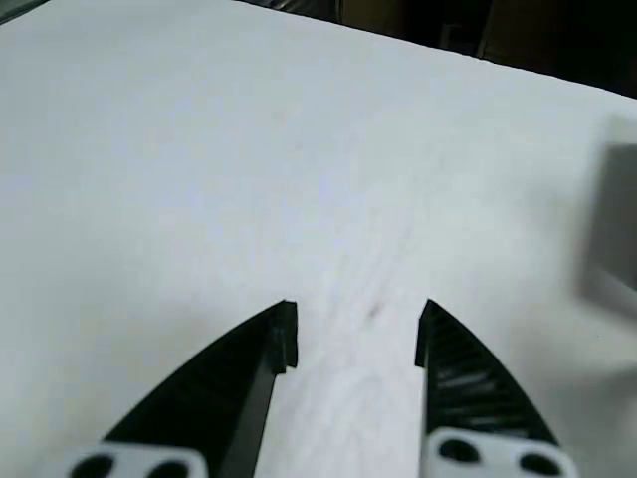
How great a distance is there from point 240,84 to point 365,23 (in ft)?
3.231

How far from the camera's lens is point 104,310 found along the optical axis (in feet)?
0.693

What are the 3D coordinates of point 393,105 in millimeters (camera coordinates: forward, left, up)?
(343, -58, 102)

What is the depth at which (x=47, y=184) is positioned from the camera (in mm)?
264

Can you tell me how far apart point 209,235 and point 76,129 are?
0.135 m

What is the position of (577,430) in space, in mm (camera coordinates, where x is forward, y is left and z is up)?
(185, -107, -79)

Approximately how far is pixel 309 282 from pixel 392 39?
11.44 inches

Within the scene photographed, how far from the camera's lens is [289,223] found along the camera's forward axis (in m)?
0.252

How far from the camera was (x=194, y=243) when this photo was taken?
0.785ft

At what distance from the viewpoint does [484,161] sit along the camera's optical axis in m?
0.303

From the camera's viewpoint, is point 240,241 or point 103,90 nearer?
point 240,241

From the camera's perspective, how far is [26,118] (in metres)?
0.305

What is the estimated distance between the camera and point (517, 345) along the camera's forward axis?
21.0 cm

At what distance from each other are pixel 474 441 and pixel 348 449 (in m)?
0.112

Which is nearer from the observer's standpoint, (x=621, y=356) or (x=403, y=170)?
(x=621, y=356)

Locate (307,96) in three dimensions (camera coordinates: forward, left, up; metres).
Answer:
(0.344, 0.008, 0.109)

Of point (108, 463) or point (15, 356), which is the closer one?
point (108, 463)

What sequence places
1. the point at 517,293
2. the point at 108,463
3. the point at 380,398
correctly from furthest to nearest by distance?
1. the point at 517,293
2. the point at 380,398
3. the point at 108,463

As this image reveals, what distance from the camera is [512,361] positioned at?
204mm

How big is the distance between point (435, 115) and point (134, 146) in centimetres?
21.4

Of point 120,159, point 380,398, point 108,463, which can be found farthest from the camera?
point 120,159

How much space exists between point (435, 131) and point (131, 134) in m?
0.208

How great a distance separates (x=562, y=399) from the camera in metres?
0.193
